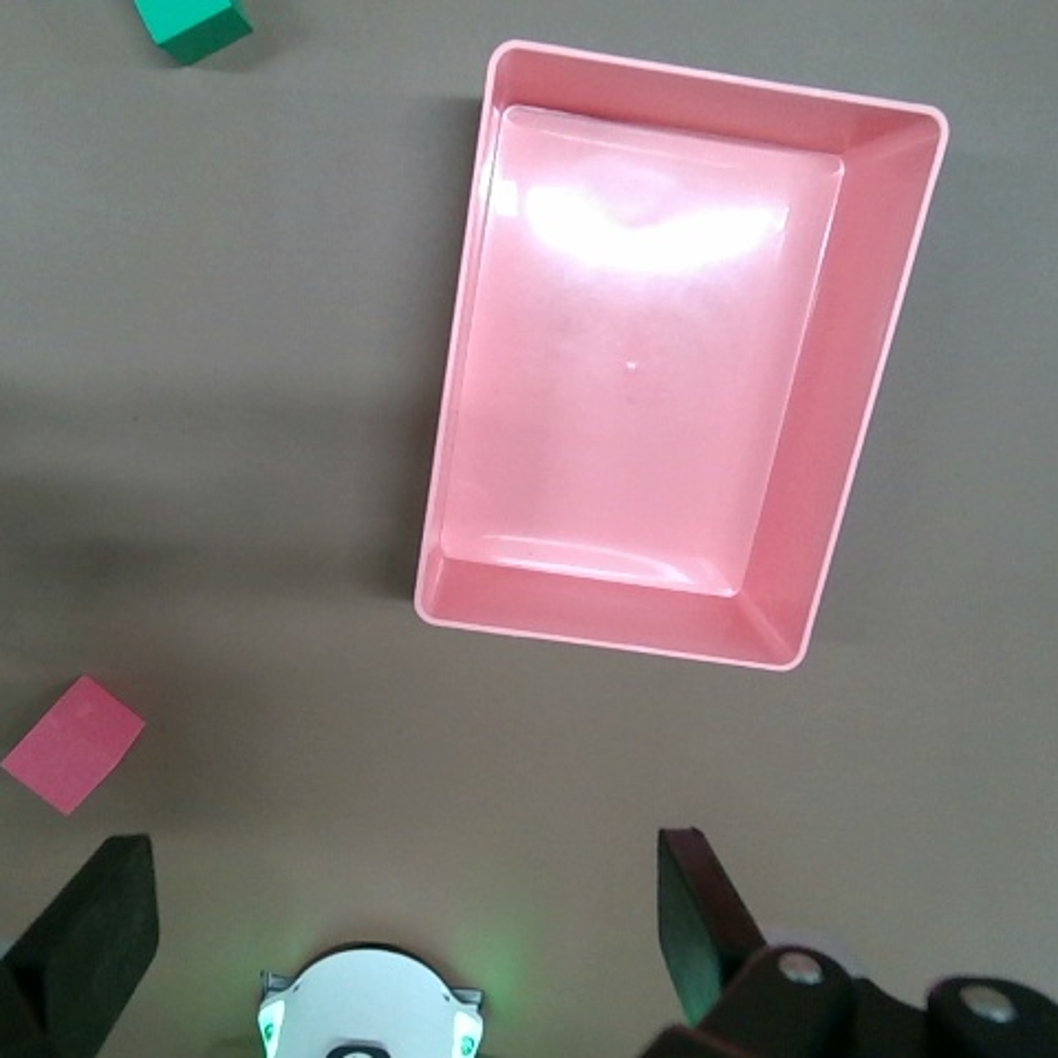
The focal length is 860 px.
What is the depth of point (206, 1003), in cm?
73.1
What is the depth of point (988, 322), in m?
0.561
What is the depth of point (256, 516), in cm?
60.6
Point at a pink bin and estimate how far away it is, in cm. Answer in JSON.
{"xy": [691, 243], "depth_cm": 54.8}
